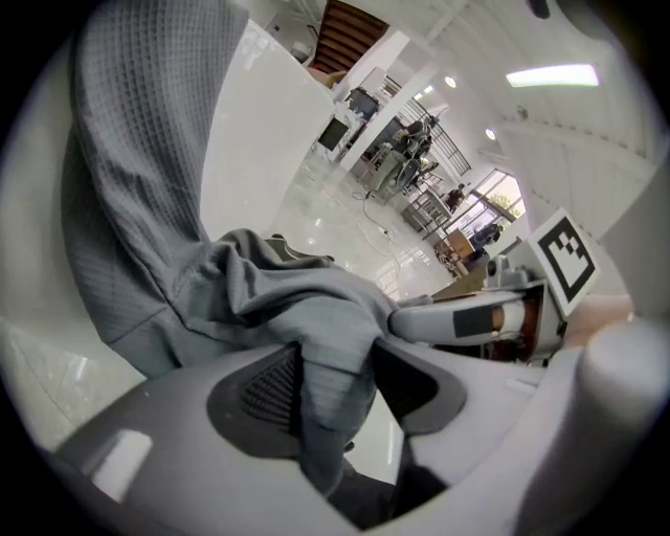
Q: Compare the depth of the spot at (393,203) and the spot at (336,170); which is closer to the camera?
A: The spot at (336,170), by the look of it.
Q: Estimate depth: the spot at (304,210).
A: Looks like 0.94 m.
Q: Tell me the distance from the viewpoint to the spot at (405,158).
A: It's about 1.71 m away.
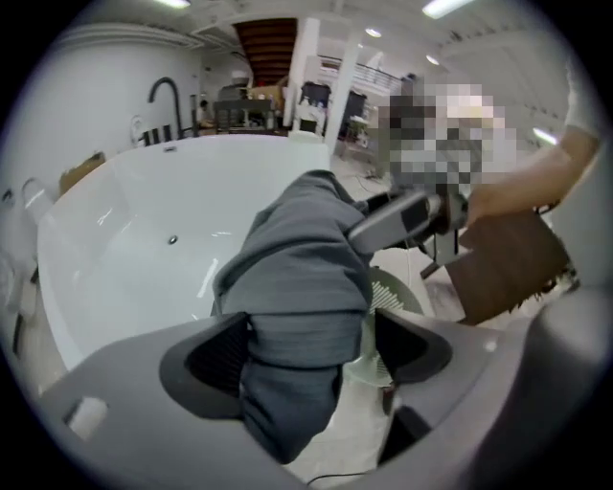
Q: Compare the depth of the spot at (237,244) and the spot at (366,144); which is closer to the camera?
A: The spot at (237,244), by the look of it.
Q: Estimate depth: the spot at (244,192).
A: Looks like 0.54 m.
Q: Tell me the distance from the viewpoint to the spot at (270,152).
A: It's about 0.46 m away.
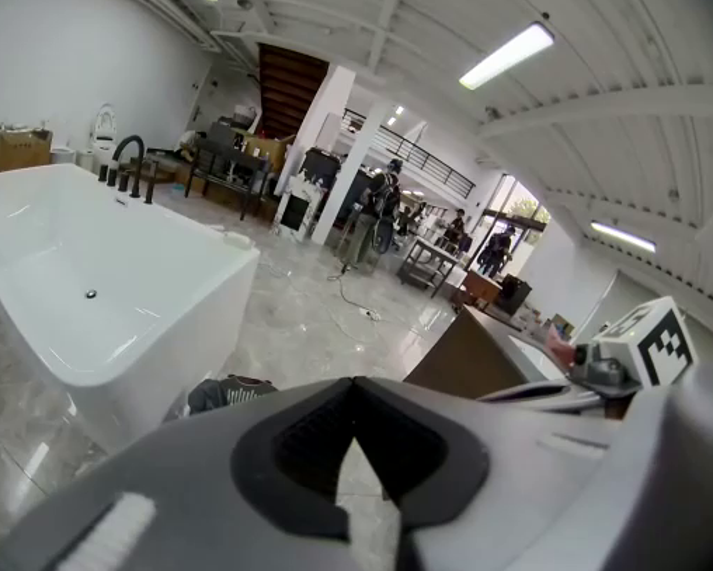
Q: Compare the depth of the spot at (374,362) and the spot at (512,145); which is closer to the camera?
A: The spot at (374,362), by the look of it.
Q: Estimate depth: the spot at (159,265).
A: Looks like 0.67 m.
Q: Tell me the distance from the viewpoint to the spot at (243,368).
A: It's about 0.91 m away.
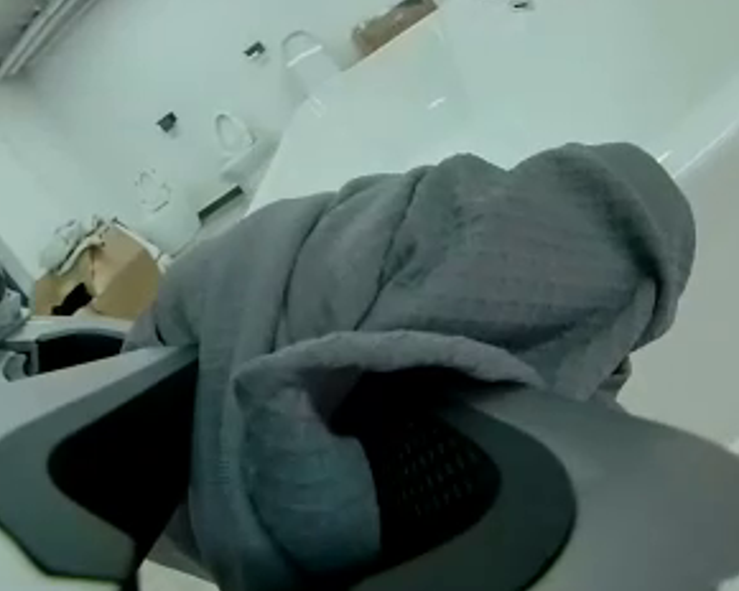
Q: Estimate depth: the spot at (253,34).
A: Looks like 2.69 m.
Q: Tell me the distance from the viewpoint to the spot at (286,103).
A: It's about 3.08 m away.
